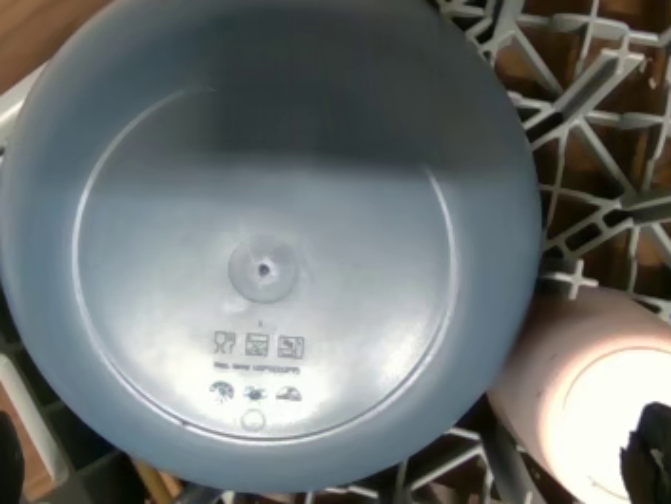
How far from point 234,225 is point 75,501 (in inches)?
5.82

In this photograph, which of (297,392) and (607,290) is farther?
(607,290)

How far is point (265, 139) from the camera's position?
18.0 centimetres

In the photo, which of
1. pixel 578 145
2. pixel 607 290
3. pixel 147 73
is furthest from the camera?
pixel 578 145

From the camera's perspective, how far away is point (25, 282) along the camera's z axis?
198mm

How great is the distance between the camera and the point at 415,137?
18.3 centimetres

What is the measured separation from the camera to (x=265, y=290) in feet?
0.630

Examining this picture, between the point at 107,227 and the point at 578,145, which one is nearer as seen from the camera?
the point at 107,227

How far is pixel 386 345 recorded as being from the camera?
0.196 m

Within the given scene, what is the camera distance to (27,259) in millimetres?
195

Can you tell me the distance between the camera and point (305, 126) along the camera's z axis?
18.0 centimetres

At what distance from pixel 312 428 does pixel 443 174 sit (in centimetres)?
9.3

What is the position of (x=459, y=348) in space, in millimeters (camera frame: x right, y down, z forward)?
(39, 31, 199)

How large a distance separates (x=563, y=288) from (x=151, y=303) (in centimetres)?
13.6

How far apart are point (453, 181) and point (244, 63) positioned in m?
0.071

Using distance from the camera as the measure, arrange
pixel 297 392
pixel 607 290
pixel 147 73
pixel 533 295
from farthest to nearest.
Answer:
pixel 607 290, pixel 533 295, pixel 297 392, pixel 147 73

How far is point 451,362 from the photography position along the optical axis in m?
0.200

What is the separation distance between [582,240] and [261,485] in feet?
0.559

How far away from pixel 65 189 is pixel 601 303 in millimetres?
178

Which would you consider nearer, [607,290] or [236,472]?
[236,472]

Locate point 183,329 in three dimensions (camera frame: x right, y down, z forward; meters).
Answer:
(-0.048, 0.025, 0.195)

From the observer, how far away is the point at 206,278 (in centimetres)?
19.1

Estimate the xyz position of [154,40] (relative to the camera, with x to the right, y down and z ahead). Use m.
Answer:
(-0.053, -0.062, 0.179)
